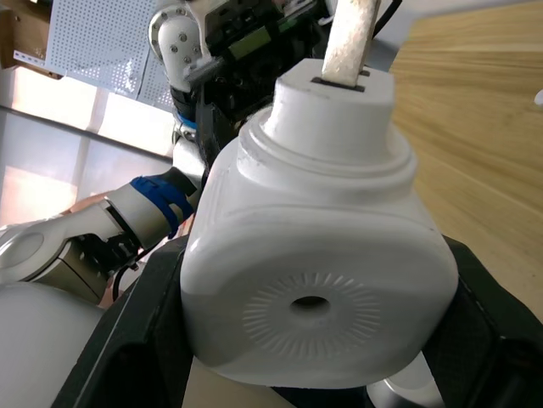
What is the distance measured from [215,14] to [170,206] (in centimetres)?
19.6

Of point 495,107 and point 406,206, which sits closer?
point 406,206

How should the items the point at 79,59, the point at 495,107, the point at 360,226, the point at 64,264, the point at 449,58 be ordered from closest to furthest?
the point at 360,226 → the point at 64,264 → the point at 495,107 → the point at 449,58 → the point at 79,59

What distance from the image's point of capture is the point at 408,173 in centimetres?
6.5

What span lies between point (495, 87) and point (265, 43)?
34.8 centimetres

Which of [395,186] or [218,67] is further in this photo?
[218,67]

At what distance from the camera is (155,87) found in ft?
4.333

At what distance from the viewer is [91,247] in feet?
0.924

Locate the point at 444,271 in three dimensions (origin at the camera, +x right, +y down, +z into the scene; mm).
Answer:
(33, 13, 63)

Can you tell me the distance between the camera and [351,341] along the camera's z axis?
7.6 centimetres

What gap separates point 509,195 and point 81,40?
1.391 metres

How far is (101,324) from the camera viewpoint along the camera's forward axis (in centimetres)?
6.1

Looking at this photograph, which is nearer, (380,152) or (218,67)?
(380,152)

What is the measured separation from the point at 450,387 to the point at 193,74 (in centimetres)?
17.3

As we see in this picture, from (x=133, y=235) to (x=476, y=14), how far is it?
52.8cm

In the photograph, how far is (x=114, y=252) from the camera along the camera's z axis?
29.0 cm

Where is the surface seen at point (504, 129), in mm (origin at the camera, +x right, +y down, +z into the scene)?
(255, -79, 359)

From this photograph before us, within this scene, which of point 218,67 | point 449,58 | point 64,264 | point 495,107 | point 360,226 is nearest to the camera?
point 360,226

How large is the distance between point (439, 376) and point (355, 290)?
0.031 meters

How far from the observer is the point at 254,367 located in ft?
0.264

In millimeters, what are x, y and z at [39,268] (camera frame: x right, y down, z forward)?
(-175, 50, 247)

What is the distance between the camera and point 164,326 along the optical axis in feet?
0.203

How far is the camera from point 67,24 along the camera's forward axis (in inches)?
45.60
